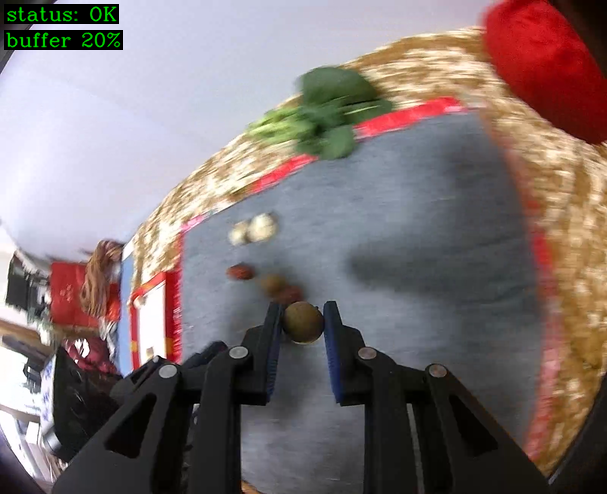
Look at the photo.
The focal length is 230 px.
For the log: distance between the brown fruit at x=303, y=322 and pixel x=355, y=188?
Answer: The distance is about 124 mm.
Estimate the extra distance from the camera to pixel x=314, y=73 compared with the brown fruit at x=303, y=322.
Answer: Something like 56 mm.
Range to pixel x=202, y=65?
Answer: I'd estimate 208 mm.
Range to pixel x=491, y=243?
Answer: The camera is 116 mm from pixel x=491, y=243.
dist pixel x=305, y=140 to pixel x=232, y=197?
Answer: About 126 mm apart.
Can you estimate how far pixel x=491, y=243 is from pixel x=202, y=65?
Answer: Estimated: 348 mm.
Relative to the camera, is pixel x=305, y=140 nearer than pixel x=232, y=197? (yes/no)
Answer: yes
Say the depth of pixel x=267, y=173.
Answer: It's 250 mm away.
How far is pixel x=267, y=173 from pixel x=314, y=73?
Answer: About 122 mm.
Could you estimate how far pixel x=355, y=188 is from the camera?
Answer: It's 185 mm away.
